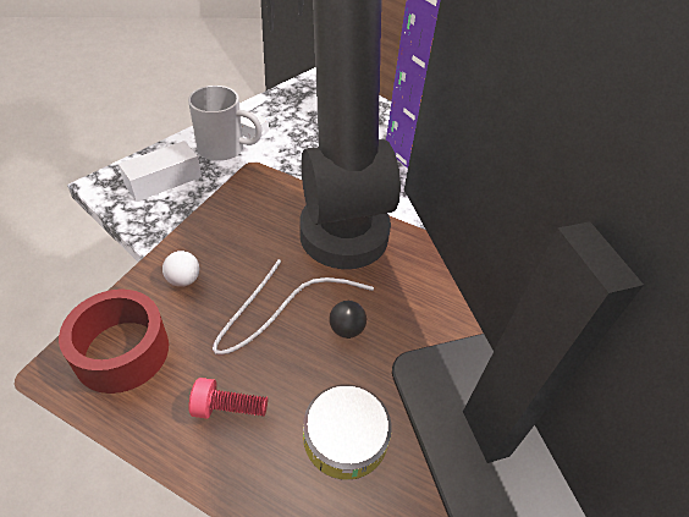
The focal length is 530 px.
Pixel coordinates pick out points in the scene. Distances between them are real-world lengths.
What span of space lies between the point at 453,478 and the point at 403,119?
49.8cm

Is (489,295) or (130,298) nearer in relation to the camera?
(489,295)

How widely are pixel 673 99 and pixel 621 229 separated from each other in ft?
0.272

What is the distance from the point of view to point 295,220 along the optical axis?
28.72 inches

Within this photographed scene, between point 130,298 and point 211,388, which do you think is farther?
point 130,298

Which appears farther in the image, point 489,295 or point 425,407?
point 425,407

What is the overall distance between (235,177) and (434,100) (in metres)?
0.354

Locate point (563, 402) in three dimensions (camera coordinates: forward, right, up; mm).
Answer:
(420, 173, -114)

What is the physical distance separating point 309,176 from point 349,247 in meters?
0.103

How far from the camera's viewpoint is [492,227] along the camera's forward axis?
47.4cm

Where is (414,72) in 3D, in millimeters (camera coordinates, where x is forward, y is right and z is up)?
(718, 96, 253)

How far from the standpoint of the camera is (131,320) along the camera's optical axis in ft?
1.969

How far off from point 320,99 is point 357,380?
306 mm

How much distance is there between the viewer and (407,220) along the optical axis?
0.745 meters

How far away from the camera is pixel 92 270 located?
1660 millimetres

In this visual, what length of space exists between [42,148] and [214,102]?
1585 mm

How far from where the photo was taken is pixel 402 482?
19.94 inches

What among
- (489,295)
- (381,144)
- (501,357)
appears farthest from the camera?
(381,144)

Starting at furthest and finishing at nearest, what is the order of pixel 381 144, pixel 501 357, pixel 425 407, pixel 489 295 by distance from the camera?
1. pixel 381 144
2. pixel 425 407
3. pixel 489 295
4. pixel 501 357

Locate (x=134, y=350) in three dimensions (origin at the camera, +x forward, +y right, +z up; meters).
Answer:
(0.527, -0.210, -0.092)

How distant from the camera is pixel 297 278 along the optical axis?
66.3cm

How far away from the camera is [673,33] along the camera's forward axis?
10.60 inches

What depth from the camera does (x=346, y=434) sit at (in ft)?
1.632
